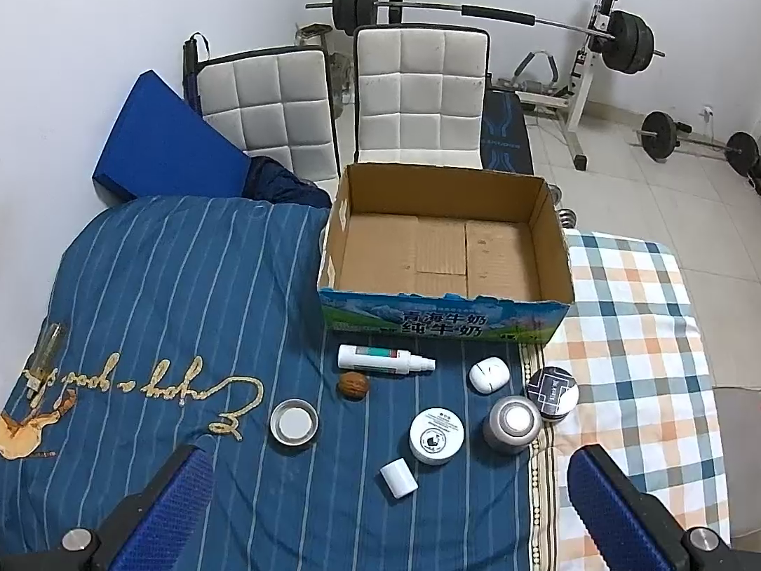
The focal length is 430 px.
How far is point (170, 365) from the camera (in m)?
0.589
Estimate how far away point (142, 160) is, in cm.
77.1
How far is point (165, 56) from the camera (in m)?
0.823
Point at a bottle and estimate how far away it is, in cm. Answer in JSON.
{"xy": [353, 355], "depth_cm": 58.4}
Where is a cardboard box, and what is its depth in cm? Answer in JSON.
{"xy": [427, 251], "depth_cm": 70.6}
